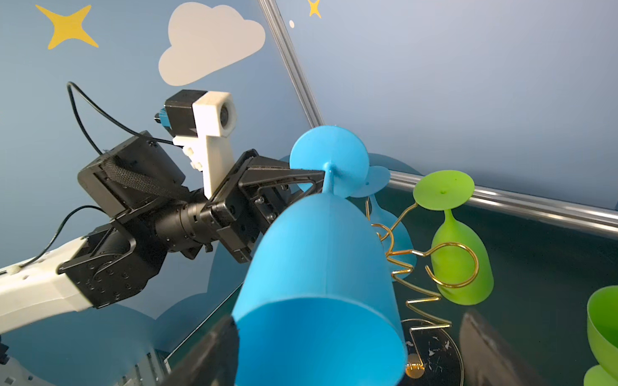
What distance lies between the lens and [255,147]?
895mm

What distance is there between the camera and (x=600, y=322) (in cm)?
31.6

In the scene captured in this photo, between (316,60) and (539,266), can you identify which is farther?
(316,60)

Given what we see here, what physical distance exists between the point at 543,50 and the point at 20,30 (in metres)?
0.943

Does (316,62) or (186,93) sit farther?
(316,62)

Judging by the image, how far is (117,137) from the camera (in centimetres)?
70.0

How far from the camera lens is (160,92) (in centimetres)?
72.6

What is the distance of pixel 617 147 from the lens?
41.0 centimetres

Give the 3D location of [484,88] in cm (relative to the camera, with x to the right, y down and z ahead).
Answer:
(34.9, -19.4, 50.9)

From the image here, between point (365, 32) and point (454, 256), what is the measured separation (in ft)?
1.687

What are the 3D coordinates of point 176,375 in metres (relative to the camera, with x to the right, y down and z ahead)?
(-0.030, 0.040, 0.075)

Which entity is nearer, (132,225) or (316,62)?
(132,225)

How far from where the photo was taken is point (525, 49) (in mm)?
421

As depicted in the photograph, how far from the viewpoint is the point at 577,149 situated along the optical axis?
17.93 inches

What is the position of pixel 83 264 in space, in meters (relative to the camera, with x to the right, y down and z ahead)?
(-0.219, 0.064, 0.319)

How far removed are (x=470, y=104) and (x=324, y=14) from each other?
16.51 inches

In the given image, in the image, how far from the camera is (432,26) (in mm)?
509

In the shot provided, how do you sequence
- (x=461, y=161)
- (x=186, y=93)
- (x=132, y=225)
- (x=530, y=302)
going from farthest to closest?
(x=461, y=161)
(x=530, y=302)
(x=132, y=225)
(x=186, y=93)

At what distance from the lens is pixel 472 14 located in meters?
0.447

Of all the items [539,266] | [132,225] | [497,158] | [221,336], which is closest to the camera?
[221,336]

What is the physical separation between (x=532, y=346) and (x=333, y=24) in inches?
29.36

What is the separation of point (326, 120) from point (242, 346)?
890 mm

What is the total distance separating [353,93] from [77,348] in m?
0.882
